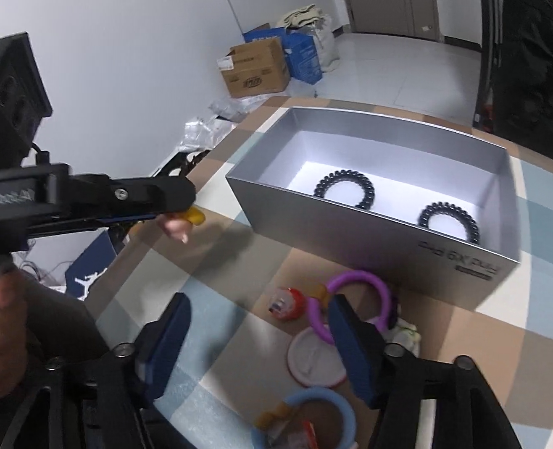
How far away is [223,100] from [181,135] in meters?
0.27

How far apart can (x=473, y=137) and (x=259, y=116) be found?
0.28m

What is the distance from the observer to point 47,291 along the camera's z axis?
0.691 feet

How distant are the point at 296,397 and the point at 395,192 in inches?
6.78

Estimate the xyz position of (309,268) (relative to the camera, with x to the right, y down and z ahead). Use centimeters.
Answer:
(2.4, 3.2, 18.3)

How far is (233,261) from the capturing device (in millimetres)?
203

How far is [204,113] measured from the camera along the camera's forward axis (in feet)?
3.63

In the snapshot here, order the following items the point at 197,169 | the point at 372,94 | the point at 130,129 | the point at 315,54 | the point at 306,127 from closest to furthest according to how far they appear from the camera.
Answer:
the point at 306,127 < the point at 197,169 < the point at 130,129 < the point at 372,94 < the point at 315,54

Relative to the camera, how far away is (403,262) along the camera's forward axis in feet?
0.45

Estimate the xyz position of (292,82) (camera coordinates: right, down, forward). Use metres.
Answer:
(0.083, -0.679, 1.103)

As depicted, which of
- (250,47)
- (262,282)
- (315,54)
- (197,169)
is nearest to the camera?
(262,282)

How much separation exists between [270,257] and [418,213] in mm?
123

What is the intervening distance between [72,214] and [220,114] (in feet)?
3.85

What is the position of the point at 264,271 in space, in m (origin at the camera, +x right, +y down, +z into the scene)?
(-0.009, 0.035, 0.190)

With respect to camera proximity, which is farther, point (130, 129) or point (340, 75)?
point (340, 75)

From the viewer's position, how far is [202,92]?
105.4 cm

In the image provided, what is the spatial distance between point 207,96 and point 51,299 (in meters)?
1.12

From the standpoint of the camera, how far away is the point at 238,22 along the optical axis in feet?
3.41

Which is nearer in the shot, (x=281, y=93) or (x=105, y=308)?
(x=105, y=308)

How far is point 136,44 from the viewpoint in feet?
2.32

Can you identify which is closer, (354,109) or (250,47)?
(354,109)

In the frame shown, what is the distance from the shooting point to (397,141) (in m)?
0.18

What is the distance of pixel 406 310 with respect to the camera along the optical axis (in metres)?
0.14
